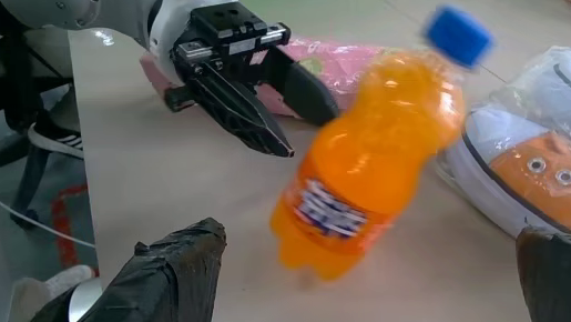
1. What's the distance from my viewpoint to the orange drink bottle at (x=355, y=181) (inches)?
around 7.9 inches
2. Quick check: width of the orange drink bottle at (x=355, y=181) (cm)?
around 4.4 centimetres
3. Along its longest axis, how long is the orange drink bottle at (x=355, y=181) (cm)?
around 14.7 centimetres
